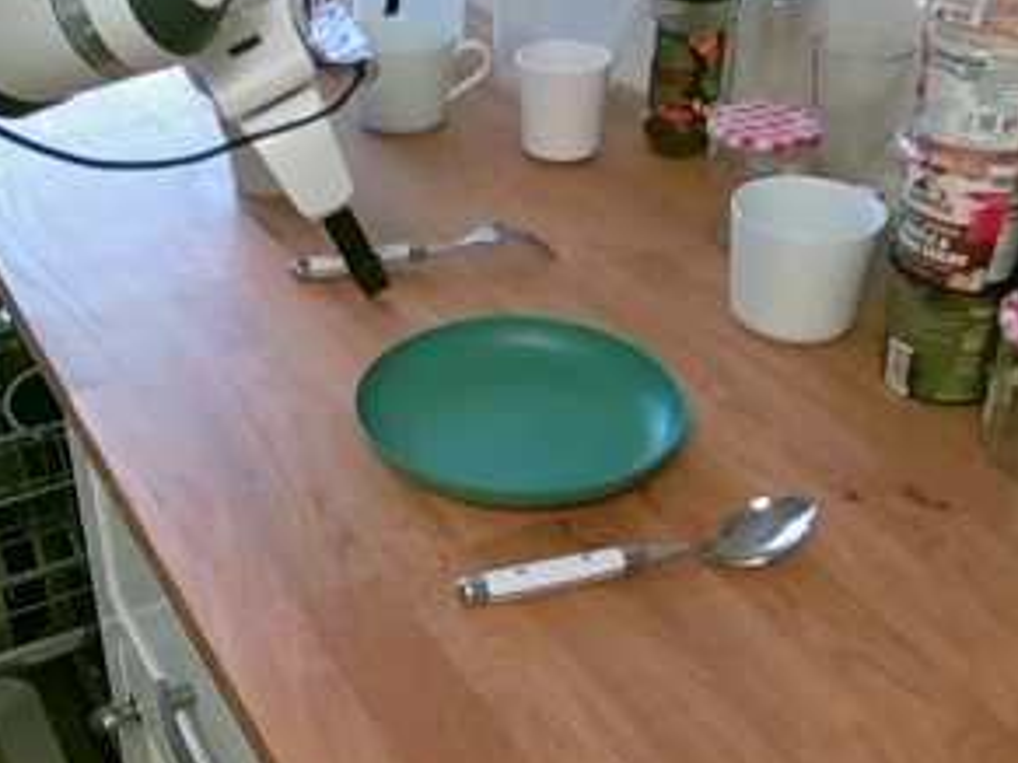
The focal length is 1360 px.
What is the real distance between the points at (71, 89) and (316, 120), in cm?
14.3
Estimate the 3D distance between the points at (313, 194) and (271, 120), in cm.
5.1
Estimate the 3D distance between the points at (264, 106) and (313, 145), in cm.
3.7
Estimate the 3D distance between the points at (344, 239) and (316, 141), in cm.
10.0
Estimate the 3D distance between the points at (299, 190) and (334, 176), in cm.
2.3
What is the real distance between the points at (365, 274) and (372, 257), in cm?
1.5
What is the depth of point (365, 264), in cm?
92.9
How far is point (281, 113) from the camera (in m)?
0.816
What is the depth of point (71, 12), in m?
0.727
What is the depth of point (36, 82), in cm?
76.6
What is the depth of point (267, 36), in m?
0.819
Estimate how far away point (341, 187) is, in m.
0.839
